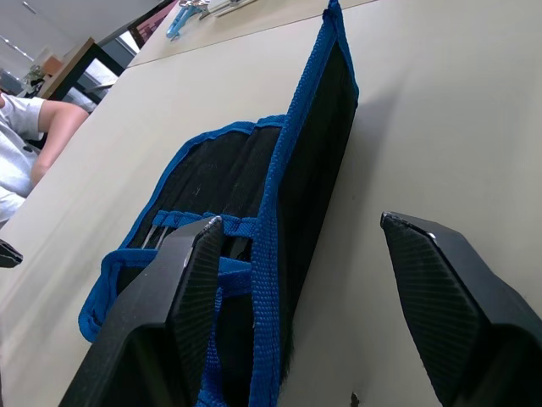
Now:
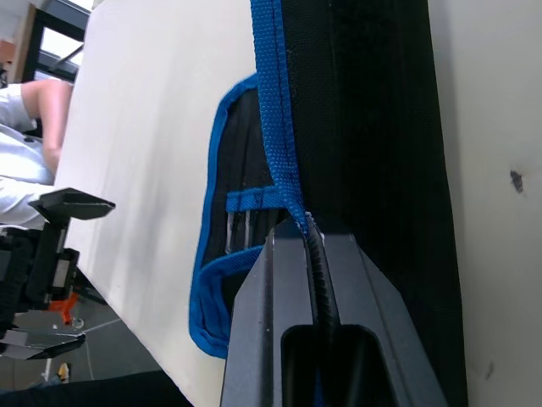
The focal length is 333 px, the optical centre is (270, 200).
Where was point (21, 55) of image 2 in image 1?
[62, 74]
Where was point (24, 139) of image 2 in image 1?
[24, 147]
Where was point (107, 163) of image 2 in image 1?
[65, 209]
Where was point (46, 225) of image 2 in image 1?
out of view
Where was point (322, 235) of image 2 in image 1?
on the gripper
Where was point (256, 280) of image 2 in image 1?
on the gripper
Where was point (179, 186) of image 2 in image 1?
hidden
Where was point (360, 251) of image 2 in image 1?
on the gripper
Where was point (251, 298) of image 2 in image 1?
on the gripper
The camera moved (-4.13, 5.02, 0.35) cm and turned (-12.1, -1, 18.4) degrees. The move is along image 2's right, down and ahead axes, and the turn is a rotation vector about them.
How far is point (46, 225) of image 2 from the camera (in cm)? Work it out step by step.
In image 1: out of view, so can't triangulate
Depth by eye ≈ 23.4 cm
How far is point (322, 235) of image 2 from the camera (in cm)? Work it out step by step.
In image 1: it moves with the camera, so can't triangulate
Depth by eye ≈ 7.9 cm
